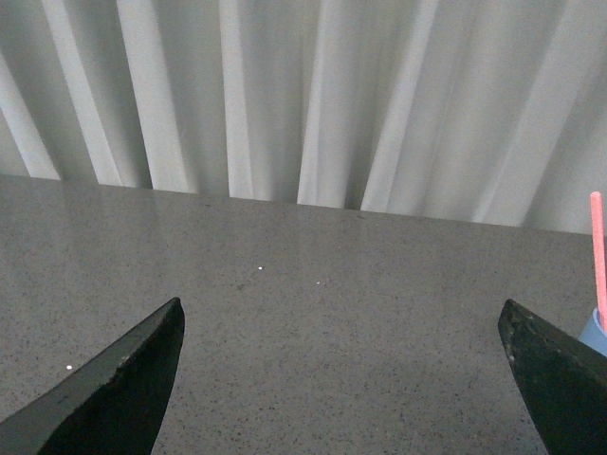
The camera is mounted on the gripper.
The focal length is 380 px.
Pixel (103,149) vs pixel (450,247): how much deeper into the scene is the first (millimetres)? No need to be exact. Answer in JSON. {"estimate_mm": 110}
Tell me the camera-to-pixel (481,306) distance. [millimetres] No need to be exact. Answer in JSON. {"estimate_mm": 479}
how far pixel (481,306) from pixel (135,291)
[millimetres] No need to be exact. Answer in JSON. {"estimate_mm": 446}
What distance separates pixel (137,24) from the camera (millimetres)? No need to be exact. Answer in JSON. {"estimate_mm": 562}
